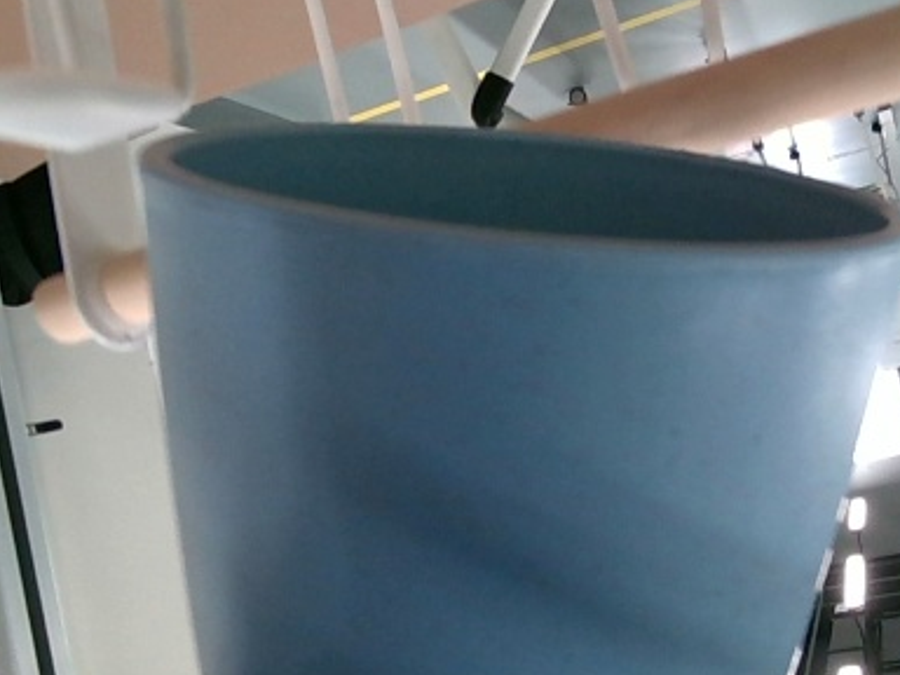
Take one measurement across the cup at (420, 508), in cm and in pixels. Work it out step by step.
Physical size ≈ 6.6 cm
Endpoints: (179, 508), (835, 508)
Size in pixels = 835 − 179 = 656 px
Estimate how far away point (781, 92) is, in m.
0.133
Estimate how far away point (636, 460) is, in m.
0.077
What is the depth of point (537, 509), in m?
0.077
